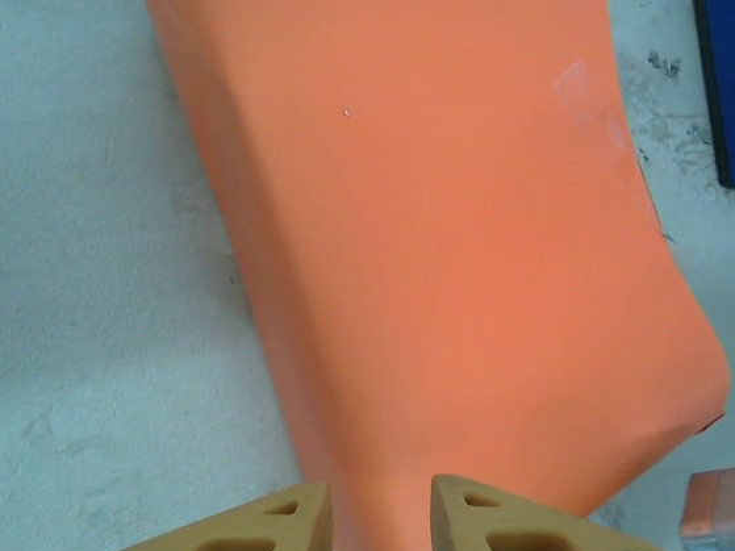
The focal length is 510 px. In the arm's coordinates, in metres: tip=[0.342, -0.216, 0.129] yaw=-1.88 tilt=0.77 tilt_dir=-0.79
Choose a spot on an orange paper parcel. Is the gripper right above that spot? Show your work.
Orange paper parcel: at (476, 309)
Going straight down, the gripper lands at: (255, 458)
Offset right in the picture ≈ 0.049 m
Offset up in the picture ≈ 0.047 m
Picture right, in the arm's axes = (cos(yaw), sin(yaw)) = (cos(-1.88), sin(-1.88)) = (-0.304, -0.953)
Picture up, in the arm's axes = (-sin(yaw), cos(yaw)) = (0.953, -0.304)
Move = offset right * picture right + offset up * picture up = 0.049 * (-0.304, -0.953) + 0.047 * (0.953, -0.304) = (0.030, -0.061) m
Goal = tip + move = (0.342, -0.216) + (0.030, -0.061) = (0.372, -0.277) m
Distance to move = sqrt(0.030^2 + (-0.061)^2) = 0.068 m
Lined up (within 0.02 m)? 0.068 >= 0.02, so no
